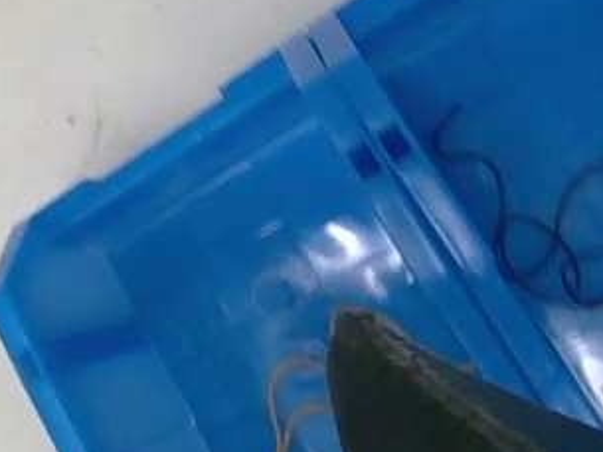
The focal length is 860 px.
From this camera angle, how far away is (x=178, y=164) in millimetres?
369

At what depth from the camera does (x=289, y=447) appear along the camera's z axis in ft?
1.299

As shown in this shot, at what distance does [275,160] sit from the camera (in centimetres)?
40.4

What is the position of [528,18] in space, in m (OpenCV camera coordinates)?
(0.091, -0.086, 0.384)

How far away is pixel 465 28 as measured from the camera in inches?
15.20

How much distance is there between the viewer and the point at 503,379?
276 millimetres

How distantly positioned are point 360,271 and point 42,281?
14.1cm

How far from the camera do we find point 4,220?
43.1cm

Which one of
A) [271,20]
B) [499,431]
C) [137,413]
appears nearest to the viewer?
[499,431]

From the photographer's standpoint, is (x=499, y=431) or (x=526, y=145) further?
(x=526, y=145)

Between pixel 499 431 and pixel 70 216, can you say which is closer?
pixel 499 431

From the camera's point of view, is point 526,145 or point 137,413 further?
point 526,145

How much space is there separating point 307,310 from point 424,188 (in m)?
0.131

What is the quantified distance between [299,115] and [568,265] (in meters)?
0.127

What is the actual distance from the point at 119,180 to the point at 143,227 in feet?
0.170

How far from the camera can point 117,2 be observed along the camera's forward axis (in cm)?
42.3

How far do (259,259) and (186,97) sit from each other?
0.087m

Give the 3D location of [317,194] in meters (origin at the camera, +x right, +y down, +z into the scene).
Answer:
(0.005, -0.014, 0.400)

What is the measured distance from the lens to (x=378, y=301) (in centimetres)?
39.3

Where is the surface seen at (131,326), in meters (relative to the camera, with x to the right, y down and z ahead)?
(-0.080, 0.048, 0.396)

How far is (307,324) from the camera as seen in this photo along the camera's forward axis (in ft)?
1.307

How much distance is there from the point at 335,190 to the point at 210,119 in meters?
0.073

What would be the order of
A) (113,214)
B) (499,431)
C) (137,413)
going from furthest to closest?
(113,214) > (137,413) > (499,431)
